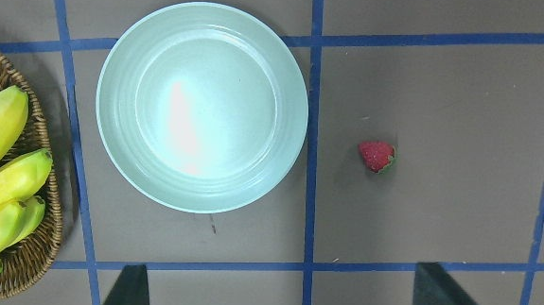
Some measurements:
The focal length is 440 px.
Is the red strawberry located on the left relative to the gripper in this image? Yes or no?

No.

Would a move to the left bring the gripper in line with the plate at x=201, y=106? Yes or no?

Yes.

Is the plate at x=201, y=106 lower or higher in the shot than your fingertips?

Higher.

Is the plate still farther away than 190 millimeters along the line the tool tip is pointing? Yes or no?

Yes.

